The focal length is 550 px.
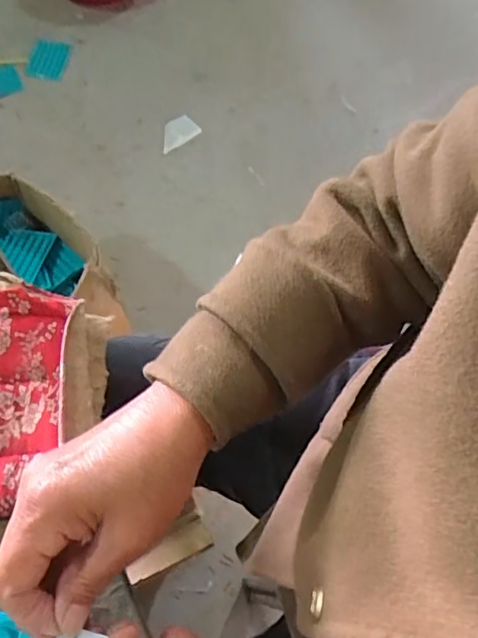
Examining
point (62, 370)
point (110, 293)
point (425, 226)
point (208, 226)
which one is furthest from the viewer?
point (208, 226)

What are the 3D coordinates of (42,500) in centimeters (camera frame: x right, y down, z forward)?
(-8.6, 8.0, 23.3)

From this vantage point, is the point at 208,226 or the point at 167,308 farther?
the point at 208,226

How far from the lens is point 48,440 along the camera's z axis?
361 millimetres

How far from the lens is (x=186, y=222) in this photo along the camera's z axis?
1.356m

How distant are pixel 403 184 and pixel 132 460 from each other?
20.4 centimetres

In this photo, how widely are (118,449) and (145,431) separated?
0.051ft

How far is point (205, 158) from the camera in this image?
1.391 metres

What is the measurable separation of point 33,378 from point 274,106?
120.9cm

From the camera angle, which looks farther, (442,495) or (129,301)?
(129,301)

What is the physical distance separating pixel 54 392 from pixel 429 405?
0.843ft

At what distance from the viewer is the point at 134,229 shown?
1.275m

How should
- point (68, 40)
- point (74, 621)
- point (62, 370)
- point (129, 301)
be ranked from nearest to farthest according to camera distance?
point (74, 621) → point (62, 370) → point (129, 301) → point (68, 40)

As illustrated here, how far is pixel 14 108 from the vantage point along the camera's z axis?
1381 millimetres

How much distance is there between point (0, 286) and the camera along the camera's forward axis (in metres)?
0.401

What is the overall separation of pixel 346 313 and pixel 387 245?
4.9cm

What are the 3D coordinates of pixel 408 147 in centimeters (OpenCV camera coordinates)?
(9.5, -9.6, 31.7)

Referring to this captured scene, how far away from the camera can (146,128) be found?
4.439 ft

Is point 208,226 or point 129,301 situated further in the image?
point 208,226

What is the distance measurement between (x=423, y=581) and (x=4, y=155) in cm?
134.4

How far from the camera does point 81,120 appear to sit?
1371 millimetres

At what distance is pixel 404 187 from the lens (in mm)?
305

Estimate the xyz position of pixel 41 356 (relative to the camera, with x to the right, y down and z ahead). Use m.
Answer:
(-0.141, 0.027, 0.383)
